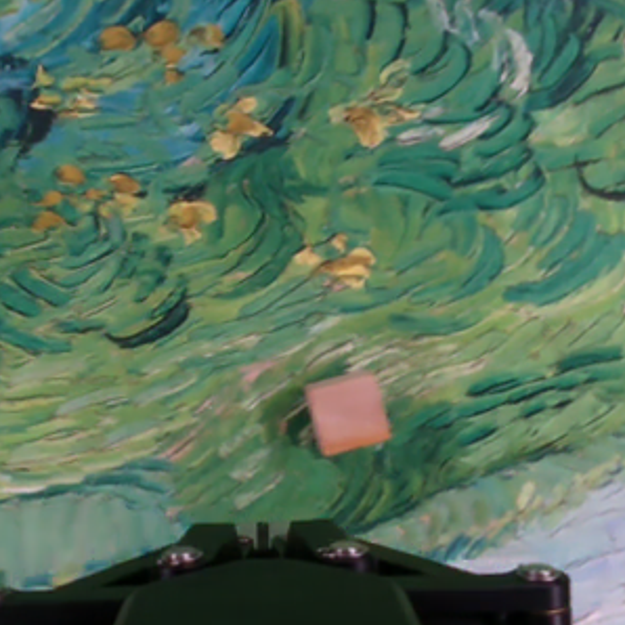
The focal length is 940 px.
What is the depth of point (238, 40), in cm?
44.7
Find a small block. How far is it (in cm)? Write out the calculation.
Position in the image: (349, 412)
Edge pixels: (313, 421), (383, 404)
Apparent span = √((383 − 313)² + (421 − 404)²) = 72 px
Physical span ≈ 3.2 cm
Distance from the camera = focal length × physical span / apparent span = 940 × 3.2 / 72 = 41.8 cm
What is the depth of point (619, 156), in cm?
45.6
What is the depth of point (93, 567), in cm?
44.0
